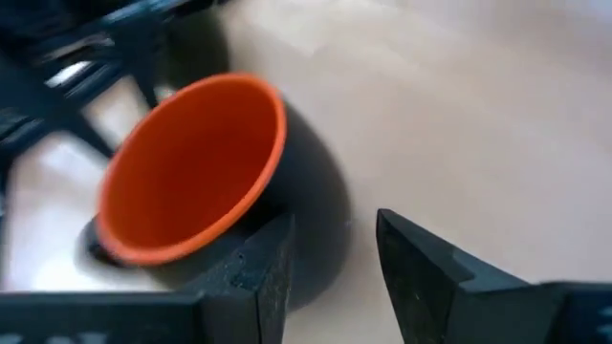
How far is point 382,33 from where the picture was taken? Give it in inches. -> 10.8 in
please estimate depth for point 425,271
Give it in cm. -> 7.2 cm
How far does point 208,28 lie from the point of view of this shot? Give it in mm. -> 293 mm
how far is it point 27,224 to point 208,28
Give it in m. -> 0.304 m
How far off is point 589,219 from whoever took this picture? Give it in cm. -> 14.8 cm
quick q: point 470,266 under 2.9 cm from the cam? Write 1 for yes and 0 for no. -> 0
